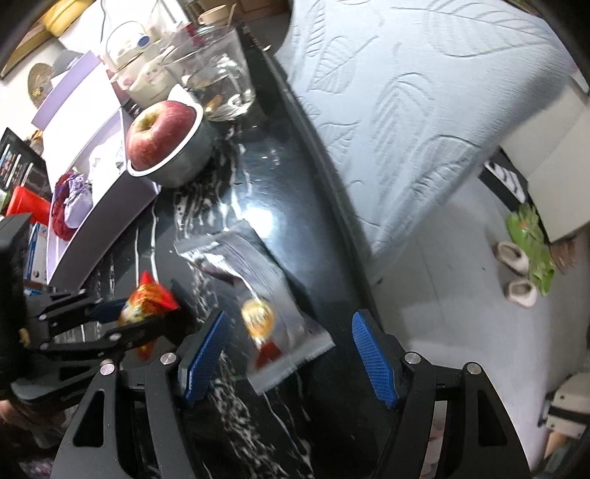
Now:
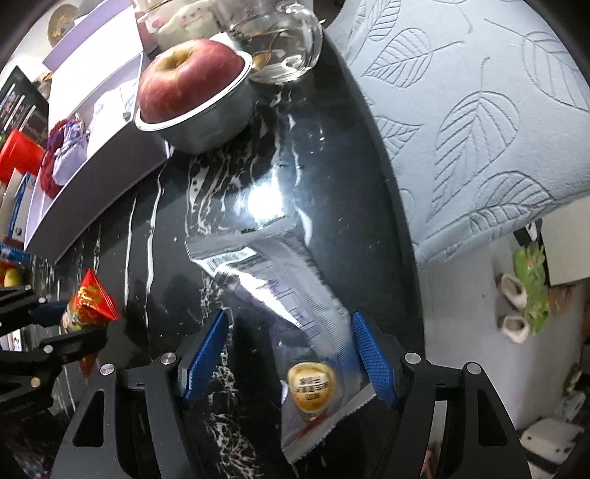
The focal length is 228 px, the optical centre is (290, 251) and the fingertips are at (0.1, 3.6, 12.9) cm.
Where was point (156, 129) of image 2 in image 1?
[144, 174]
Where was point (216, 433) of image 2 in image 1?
[216, 399]
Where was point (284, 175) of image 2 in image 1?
[240, 191]
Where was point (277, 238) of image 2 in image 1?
[234, 234]
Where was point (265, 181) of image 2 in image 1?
[227, 198]
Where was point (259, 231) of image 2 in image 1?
[224, 231]
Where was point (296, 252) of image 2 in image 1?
[250, 241]
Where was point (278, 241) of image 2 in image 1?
[234, 235]
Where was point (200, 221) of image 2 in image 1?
[187, 235]
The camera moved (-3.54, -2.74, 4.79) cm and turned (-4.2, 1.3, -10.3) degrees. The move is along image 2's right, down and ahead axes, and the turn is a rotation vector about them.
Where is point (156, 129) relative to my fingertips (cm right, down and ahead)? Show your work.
Same point in image 1: (144, 174)
Lens distortion: too large to triangulate
Depth by eye ≈ 11.2 cm
Right of the camera ≈ -8.6 cm
Down from the camera ≈ -7.8 cm
Offset = (right, down, depth) - fingertips = (-8.6, -7.8, 11.2) - (0.1, 3.6, 12.9) = (-8.7, -11.4, -1.7) cm
Between the fingers? no
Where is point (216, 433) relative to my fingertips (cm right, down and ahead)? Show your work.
Same point in image 1: (216, 399)
Lens distortion: too large to triangulate
Depth by eye ≈ 11.7 cm
Right of the camera ≈ -5.2 cm
Down from the camera ≈ 12.9 cm
Offset = (right, down, depth) - fingertips = (-5.2, 12.9, 11.7) - (0.1, 3.6, 12.9) = (-5.3, 9.3, -1.2) cm
Between the fingers? no
